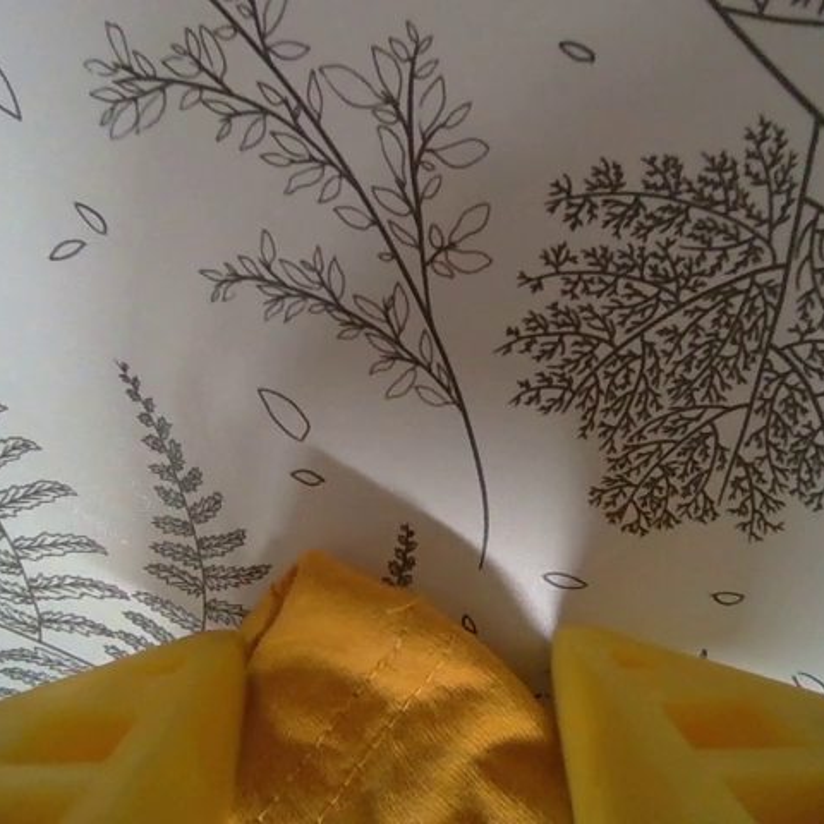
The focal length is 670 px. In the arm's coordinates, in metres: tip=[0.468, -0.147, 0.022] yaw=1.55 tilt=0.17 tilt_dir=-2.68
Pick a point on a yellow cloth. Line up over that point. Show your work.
Yellow cloth: pixel (385, 716)
Spot straight below the gripper: (398, 657)
Offset right in the picture ≈ -0.001 m
Offset up in the picture ≈ -0.003 m
Picture right, in the arm's axes = (cos(yaw), sin(yaw)) = (cos(1.55), sin(1.55)) = (0.021, 1.000)
Picture up, in the arm's axes = (-sin(yaw), cos(yaw)) = (-1.000, 0.021)
Move = offset right × picture right + offset up × picture up = -0.001 × (0.021, 1.000) + (-0.003) × (-1.000, 0.021) = (0.003, -0.001) m
Goal = tip + move = (0.468, -0.147) + (0.003, -0.001) = (0.471, -0.148) m
Length of the move = √(0.003² + (-0.001)²) = 0.003 m
Lined up before the move (within 0.02 m)? 0.003 < 0.02, so yes
